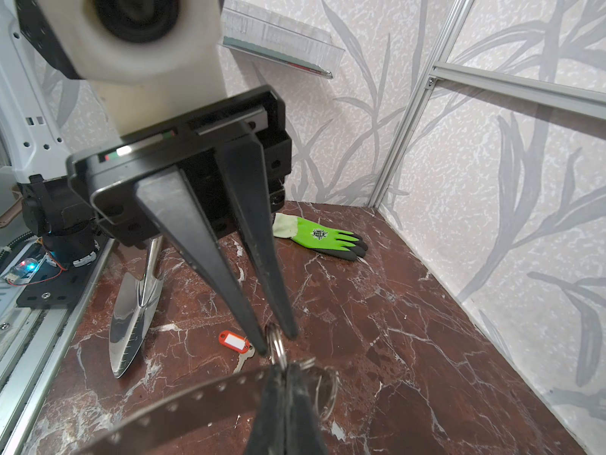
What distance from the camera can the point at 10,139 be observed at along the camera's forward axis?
27.6cm

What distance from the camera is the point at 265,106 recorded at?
133 mm

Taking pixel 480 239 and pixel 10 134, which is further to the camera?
pixel 480 239

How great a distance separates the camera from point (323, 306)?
480mm

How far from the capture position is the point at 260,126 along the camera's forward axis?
13.3 cm

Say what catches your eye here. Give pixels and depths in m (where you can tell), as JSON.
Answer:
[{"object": "red tag", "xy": [234, 341], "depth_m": 0.375}, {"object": "small split ring", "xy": [276, 346]}]

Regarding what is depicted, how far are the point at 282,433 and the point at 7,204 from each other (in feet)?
2.306

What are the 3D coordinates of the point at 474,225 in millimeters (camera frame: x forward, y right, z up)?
(615, 384, 4)

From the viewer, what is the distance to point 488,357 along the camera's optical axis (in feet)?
1.623

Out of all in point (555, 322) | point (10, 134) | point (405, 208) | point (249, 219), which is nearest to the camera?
point (249, 219)

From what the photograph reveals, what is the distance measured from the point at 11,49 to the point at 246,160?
382mm

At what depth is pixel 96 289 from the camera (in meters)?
0.378

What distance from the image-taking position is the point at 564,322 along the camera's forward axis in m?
0.467

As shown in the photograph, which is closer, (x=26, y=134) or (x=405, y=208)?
(x=26, y=134)

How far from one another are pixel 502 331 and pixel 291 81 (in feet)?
2.299

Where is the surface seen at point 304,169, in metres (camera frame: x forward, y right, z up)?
(0.794, 0.000, 0.167)

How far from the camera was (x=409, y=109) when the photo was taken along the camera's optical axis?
2.538 ft

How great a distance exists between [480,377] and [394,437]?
212 millimetres
